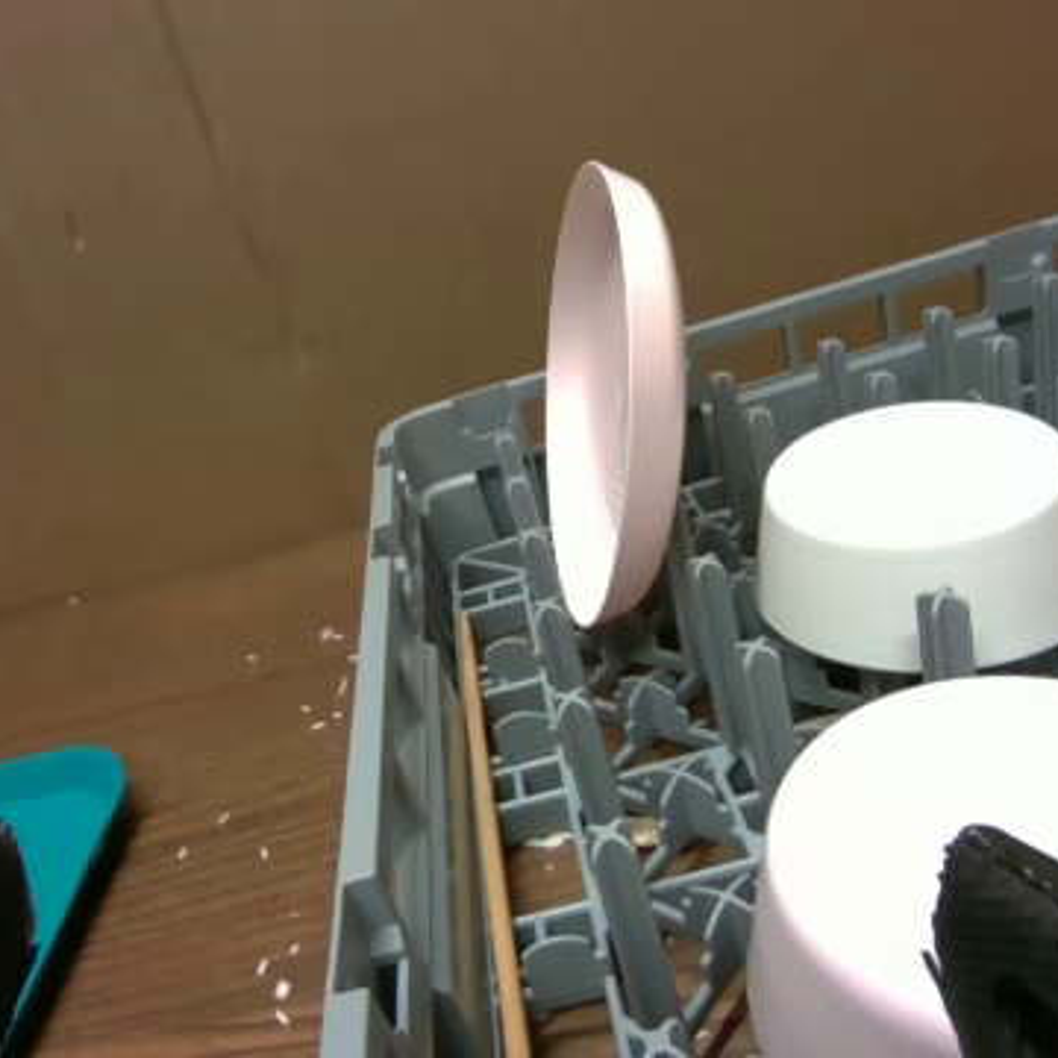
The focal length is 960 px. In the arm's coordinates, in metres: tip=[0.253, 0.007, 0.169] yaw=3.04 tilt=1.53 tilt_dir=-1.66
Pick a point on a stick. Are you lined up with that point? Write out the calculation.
Stick: pixel (509, 1015)
Where the gripper would land if lowered vertically: below the image
Error right in the image ≈ -0.036 m
Error up in the image ≈ 0.097 m
Image right, in the arm's axes = (cos(yaw), sin(yaw)) = (cos(3.04), sin(3.04)) = (-0.995, 0.101)
Image up, in the arm's axes = (-sin(yaw), cos(yaw)) = (-0.101, -0.995)
Move = error right · image right + error up · image up = -0.036 · (-0.995, 0.101) + 0.097 · (-0.101, -0.995) = (0.026, -0.100) m
New position = tip + move = (0.253, 0.007) + (0.026, -0.100) = (0.279, -0.093) m
Distance to move = √(0.026² + (-0.100)²) = 0.103 m
Lined up (within 0.02 m)? 0.103 ≥ 0.02, so no
